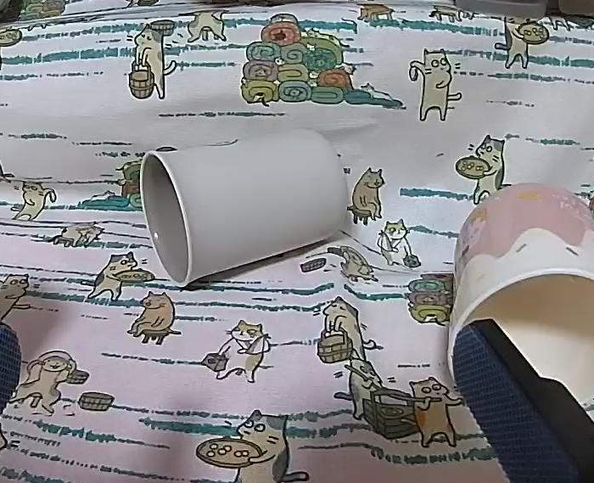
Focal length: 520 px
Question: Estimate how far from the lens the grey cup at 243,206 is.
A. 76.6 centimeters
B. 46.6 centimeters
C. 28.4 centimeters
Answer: C

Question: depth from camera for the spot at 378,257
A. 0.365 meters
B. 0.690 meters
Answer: A

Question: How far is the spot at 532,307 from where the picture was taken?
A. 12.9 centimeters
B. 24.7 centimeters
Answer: B

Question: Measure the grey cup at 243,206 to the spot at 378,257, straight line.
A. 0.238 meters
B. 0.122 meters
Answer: B

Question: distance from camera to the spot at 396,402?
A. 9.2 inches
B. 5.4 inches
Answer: A

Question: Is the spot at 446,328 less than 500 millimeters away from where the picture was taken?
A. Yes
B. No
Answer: A

